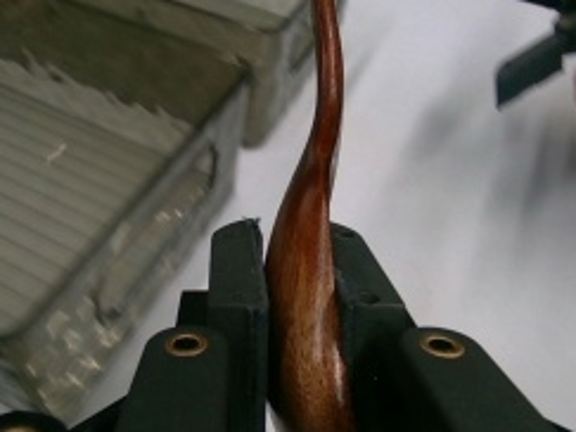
Tell me the distance from the viewpoint to the wooden spoon at (309, 240). I need it in centimetres. 8.8 cm.
Tell me the distance from the viewpoint to point (551, 352). I need it in centimetres. 24.5 cm.
Tell me the distance from the viewpoint to point (114, 345). I need it in centimetres. 20.1 cm.
Tell me the distance from the viewpoint to point (261, 373). I need it in centimetres. 7.6 cm.
Tell me the distance from the viewpoint to point (233, 366). I need it in centimetres. 7.6 cm.
Tell me the distance from the viewpoint to point (366, 300). I need it in centimetres. 8.2 cm.
How far back from point (427, 352) is point (34, 404) along the optical axis? I need it in centimetres. 9.5 cm.
